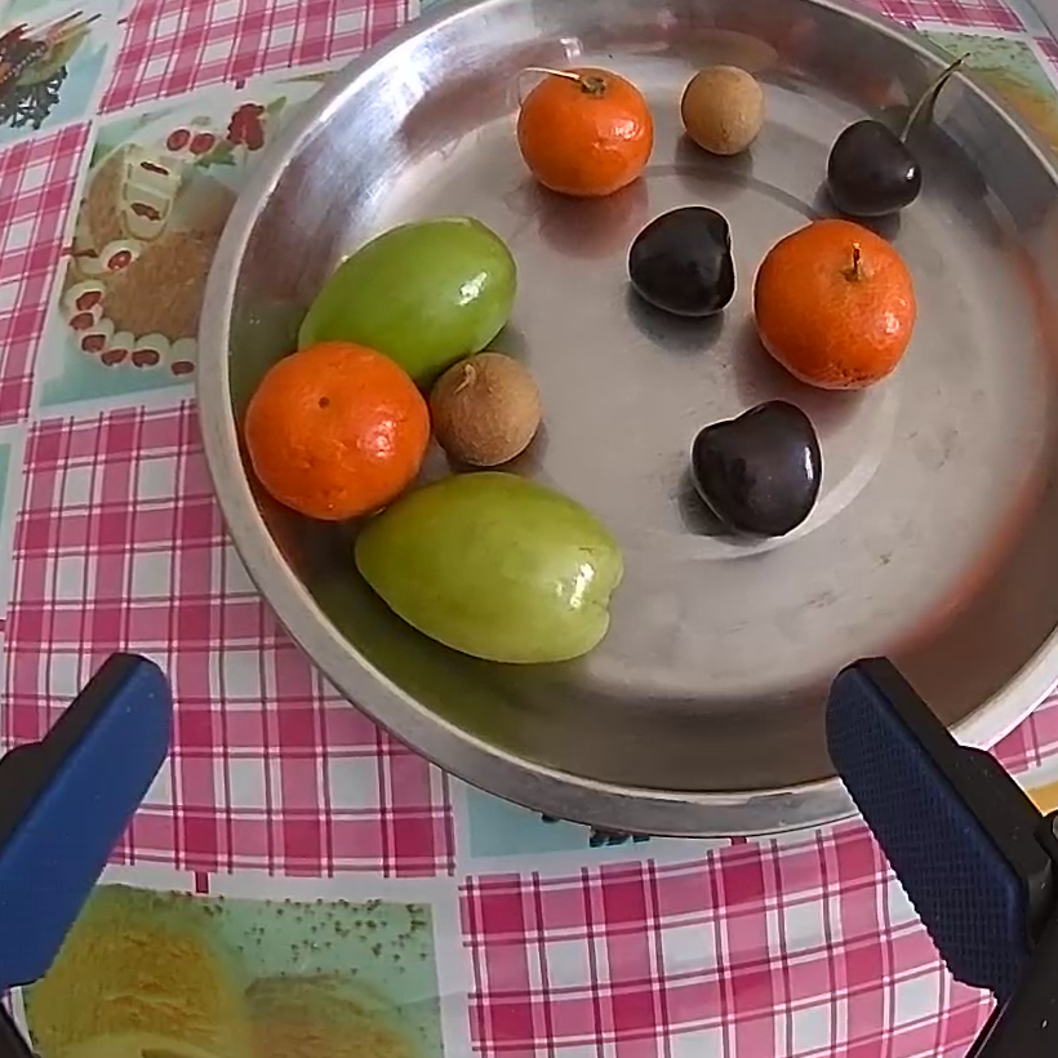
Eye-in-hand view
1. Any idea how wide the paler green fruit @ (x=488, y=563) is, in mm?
Approximately 51 mm.
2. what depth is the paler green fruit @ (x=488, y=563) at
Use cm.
Approximately 14.9 cm.
